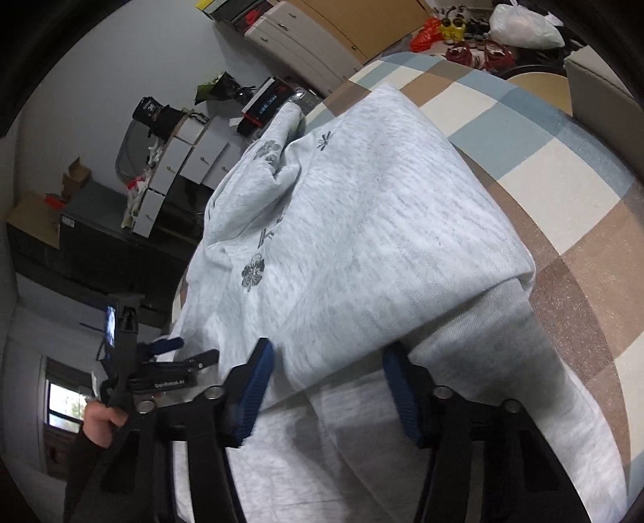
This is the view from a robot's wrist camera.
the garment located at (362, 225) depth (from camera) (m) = 0.120
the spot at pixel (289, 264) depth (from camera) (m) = 0.210
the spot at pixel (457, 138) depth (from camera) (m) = 0.143
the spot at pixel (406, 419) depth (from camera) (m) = 0.072
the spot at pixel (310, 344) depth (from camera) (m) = 0.115
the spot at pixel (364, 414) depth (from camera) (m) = 0.108
